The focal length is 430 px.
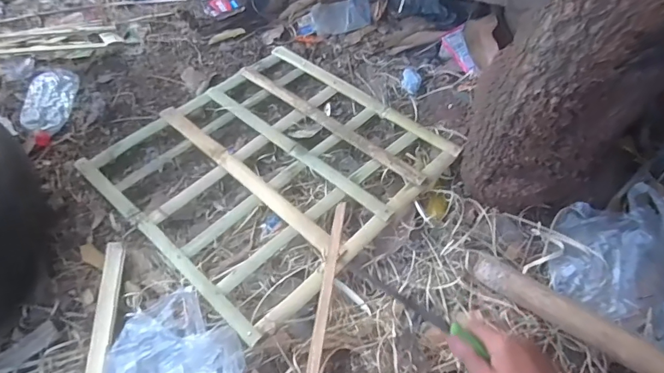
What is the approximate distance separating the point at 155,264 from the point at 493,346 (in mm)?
534

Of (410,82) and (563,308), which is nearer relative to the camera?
(563,308)

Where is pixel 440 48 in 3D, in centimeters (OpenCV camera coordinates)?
(24.7, -31.5, 97.9)

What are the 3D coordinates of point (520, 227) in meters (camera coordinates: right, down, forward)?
(0.322, 0.070, 0.731)

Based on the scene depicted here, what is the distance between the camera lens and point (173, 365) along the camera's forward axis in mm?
591

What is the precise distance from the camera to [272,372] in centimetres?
63.8

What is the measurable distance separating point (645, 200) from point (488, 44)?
1.423 ft

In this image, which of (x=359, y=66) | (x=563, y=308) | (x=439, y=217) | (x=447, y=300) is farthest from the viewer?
(x=359, y=66)

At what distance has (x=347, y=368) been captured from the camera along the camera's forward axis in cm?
64.0

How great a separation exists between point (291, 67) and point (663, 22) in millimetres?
726

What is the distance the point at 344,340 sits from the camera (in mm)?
643

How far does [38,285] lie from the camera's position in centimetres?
69.0

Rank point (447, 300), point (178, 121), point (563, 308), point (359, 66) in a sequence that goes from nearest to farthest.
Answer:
point (563, 308) → point (447, 300) → point (178, 121) → point (359, 66)

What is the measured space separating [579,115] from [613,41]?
0.123 meters

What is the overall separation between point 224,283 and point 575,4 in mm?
585

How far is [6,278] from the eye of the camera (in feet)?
2.067

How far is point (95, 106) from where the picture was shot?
0.933 m

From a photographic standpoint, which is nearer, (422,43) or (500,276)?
(500,276)

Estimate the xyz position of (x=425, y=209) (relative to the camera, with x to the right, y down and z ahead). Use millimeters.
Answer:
(166, 41, 762)

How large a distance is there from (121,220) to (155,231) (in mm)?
88

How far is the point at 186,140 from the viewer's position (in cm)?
86.2

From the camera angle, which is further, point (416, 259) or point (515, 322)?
point (416, 259)

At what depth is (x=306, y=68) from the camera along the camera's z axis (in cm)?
97.9
